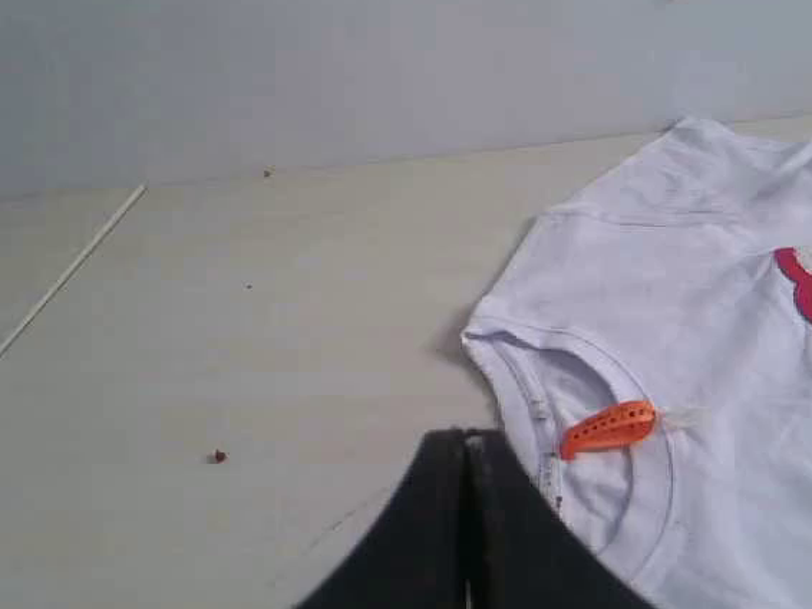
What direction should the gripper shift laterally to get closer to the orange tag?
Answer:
right
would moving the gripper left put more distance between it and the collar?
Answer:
yes
